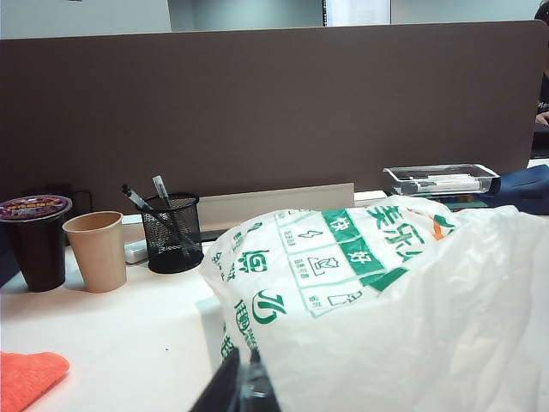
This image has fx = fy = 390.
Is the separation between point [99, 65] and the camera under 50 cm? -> No.
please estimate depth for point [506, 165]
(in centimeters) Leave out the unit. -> 86.7
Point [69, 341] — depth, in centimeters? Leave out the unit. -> 43.1
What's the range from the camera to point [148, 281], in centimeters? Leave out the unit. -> 55.0
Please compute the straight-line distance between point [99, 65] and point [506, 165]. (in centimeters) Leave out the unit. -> 84.3
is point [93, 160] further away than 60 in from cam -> No.
